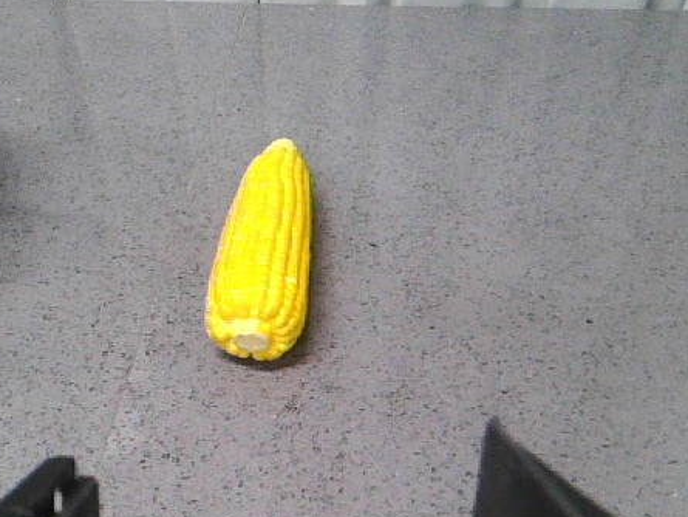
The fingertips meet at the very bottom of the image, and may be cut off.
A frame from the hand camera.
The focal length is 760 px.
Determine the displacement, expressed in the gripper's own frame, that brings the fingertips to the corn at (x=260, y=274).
0.8 centimetres to the left, 5.1 centimetres down and 25.7 centimetres forward
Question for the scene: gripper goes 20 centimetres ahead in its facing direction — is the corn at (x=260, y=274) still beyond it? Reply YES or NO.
YES
